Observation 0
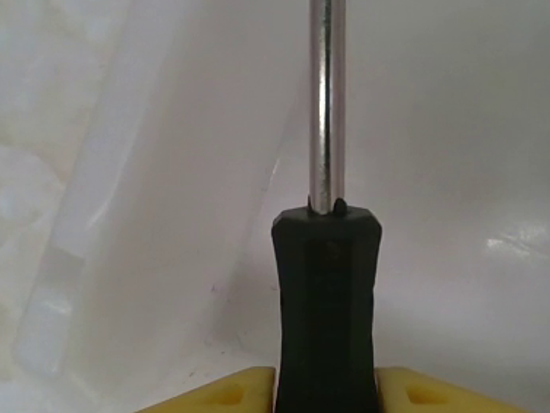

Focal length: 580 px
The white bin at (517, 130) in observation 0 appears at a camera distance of 146 millimeters.
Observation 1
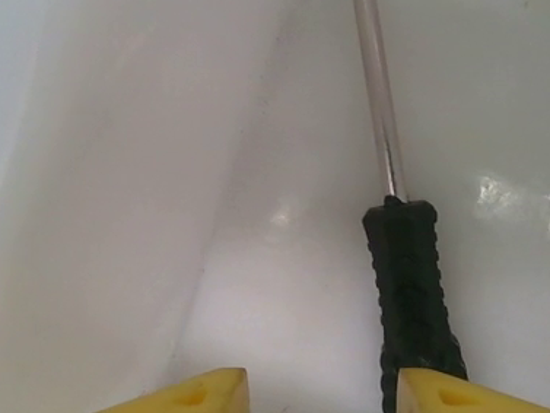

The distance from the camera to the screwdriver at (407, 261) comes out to 118 millimeters.
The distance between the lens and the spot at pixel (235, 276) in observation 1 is 137 millimeters.
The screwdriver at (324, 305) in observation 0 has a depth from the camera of 80 millimeters.
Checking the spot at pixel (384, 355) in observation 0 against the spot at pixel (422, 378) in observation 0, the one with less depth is the spot at pixel (422, 378) in observation 0.
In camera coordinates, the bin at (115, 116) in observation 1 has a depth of 144 millimeters.
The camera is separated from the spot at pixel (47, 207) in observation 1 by 150 millimeters.
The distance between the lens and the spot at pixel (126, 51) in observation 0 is 92 millimeters.
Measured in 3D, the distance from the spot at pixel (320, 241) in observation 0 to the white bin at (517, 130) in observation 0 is 91 millimeters.
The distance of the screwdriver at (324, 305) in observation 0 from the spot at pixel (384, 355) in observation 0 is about 85 millimeters.
